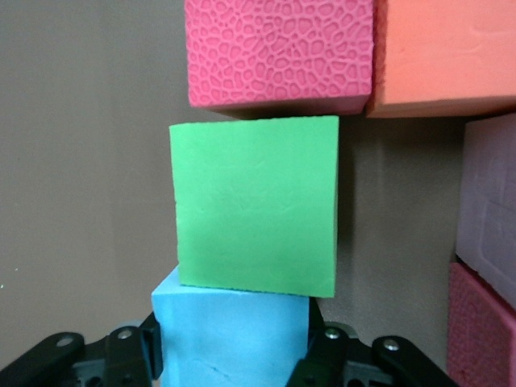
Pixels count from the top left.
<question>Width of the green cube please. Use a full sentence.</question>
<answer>The span of the green cube from edge to edge is 0.06 meters.</answer>
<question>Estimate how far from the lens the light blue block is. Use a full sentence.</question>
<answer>Along the camera's viewing axis, the light blue block is 0.12 meters out.</answer>
